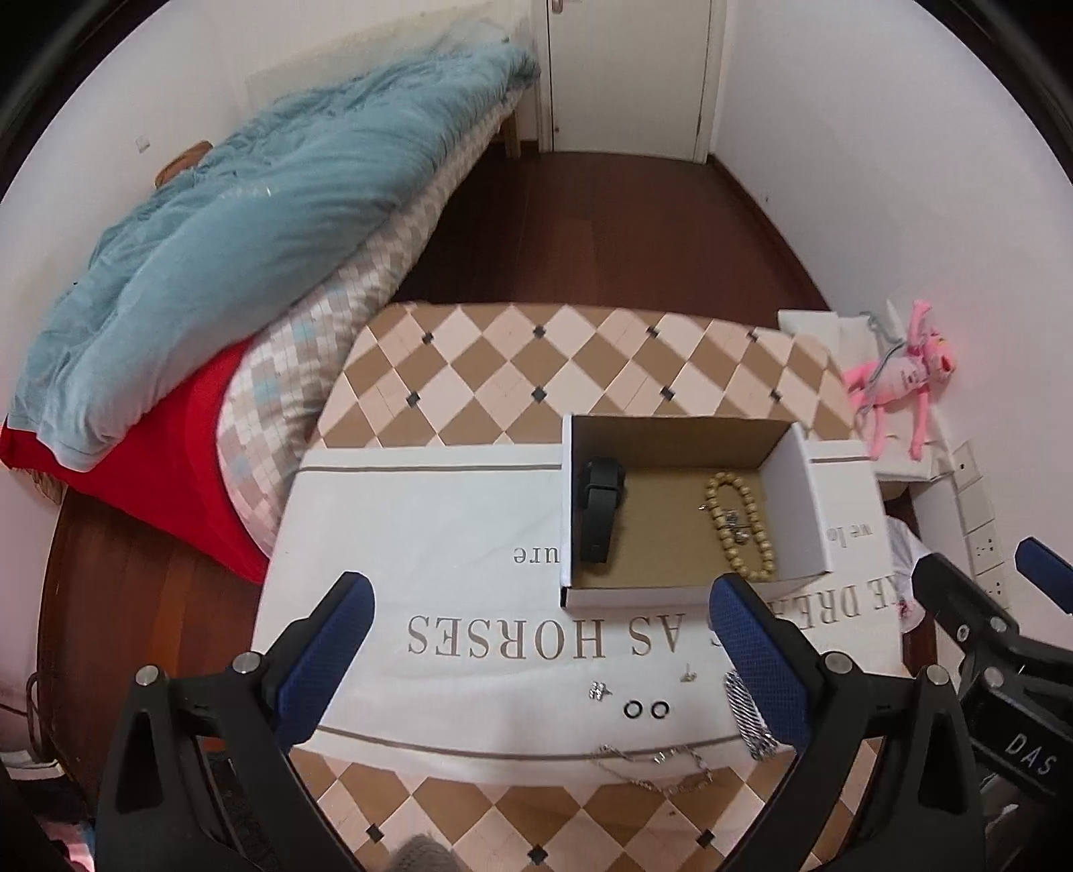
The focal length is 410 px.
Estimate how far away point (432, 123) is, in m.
0.588
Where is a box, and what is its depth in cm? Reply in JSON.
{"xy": [664, 558], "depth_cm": 29.6}
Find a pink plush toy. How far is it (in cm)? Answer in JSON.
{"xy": [870, 389], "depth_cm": 64.2}
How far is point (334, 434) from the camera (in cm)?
36.5
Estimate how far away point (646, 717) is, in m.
0.238
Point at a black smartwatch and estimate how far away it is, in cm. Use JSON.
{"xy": [601, 479], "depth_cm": 27.5}
